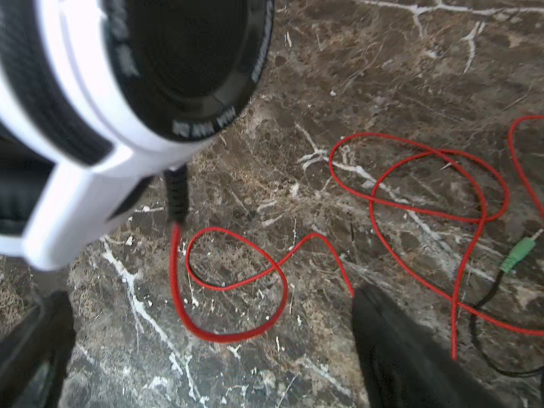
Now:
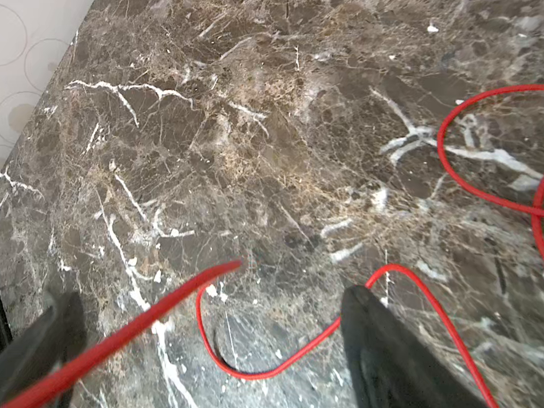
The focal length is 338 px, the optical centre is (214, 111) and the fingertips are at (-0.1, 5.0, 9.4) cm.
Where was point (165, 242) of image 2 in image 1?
[137, 215]
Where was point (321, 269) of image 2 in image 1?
[255, 231]
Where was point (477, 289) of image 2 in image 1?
[340, 239]
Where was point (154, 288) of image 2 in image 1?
[125, 250]
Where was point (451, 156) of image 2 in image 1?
[335, 167]
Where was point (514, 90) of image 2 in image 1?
[368, 135]
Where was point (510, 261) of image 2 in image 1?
[357, 224]
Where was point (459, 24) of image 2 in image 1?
[346, 93]
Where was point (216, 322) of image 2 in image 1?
[178, 269]
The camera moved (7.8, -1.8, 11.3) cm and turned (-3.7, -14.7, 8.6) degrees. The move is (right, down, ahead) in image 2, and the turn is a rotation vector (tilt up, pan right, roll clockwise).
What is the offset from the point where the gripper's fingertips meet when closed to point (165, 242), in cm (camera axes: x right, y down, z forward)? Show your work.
In image 1: (137, 215)
Lens distortion: small
Without the rotation = (137, 215) rotated by (3.7, 14.7, -8.6) degrees = (239, 193)
Disparity in x = 239 − 165 = 74 px
Pixels from centre = 239 − 214 = 25 px
Depth = (focal length × move right − pixels from centre × move ahead) ÷ disparity = (338 × 7.8 − 25 × 11.3) ÷ 74 = (2636.4 − 282.5) ÷ 74 = 2353.9 ÷ 74 = 31.8 cm
Right of the camera ≈ -4.7 cm
Down from the camera ≈ 11.5 cm
From the fingertips = (right, down, depth) − fingertips = (-4.7, 11.5, 31.8) − (-0.1, 5.0, 9.4) = (-4.6, 6.5, 22.4) cm
Would the fingertips close on that exact spot? no
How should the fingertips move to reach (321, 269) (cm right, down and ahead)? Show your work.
In image 1: (255, 231)
Lens distortion: small
Without the rotation = (255, 231) rotated by (3.7, 14.7, -8.6) degrees = (363, 200)
Disparity in y = 200 − 269 = -69 px
Pixels from centre = 200 − 111 = 89 px
Depth = (focal length × move down − pixels from centre × move ahead) ÷ disparity = (338 × (-1.8) − 89 × 11.3) ÷ (-69) = (-608.4 − 1005.7) ÷ (-69) = -1614.1 ÷ (-69) = 23.4 cm
Right of the camera ≈ 7.4 cm
Down from the camera ≈ 10.3 cm
From the fingertips = (right, down, depth) − fingertips = (7.4, 10.3, 23.4) − (-0.1, 5.0, 9.4) = (7.5, 5.3, 14.0) cm
Would the fingertips close on that exact spot? no
